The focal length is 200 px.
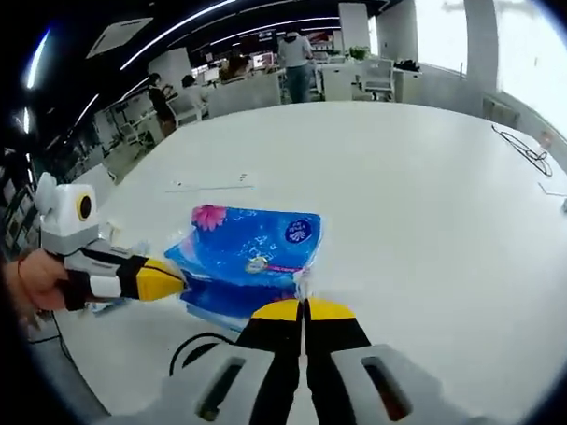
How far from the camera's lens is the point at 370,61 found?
199.4 centimetres

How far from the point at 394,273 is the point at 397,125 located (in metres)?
0.502

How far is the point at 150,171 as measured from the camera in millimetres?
624

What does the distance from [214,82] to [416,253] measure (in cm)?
359.0

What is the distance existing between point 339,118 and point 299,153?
0.265 m

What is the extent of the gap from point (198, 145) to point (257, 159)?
13.34 inches

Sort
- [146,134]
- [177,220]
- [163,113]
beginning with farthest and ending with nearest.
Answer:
[146,134] → [163,113] → [177,220]

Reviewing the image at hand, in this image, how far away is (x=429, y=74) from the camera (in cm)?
179.5

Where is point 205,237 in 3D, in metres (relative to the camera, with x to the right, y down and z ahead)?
(-0.069, 0.022, 0.166)

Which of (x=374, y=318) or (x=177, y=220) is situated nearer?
(x=374, y=318)

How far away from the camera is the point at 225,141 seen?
0.615 m

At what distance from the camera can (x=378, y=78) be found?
2118 mm

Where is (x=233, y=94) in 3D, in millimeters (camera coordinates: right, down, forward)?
(-296, -658, 944)

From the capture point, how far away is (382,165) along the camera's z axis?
36.6 cm

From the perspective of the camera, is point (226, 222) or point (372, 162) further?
point (372, 162)

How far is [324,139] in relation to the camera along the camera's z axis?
1.598 feet

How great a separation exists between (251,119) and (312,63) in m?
2.140

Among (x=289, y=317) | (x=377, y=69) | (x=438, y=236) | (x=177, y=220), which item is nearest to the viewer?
(x=289, y=317)

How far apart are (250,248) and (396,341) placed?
0.182 meters

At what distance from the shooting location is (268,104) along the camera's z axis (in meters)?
0.946

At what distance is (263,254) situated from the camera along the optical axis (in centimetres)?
14.2

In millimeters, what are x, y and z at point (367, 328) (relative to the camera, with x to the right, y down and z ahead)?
(89, 128, 174)

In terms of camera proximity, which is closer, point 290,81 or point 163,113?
point 290,81
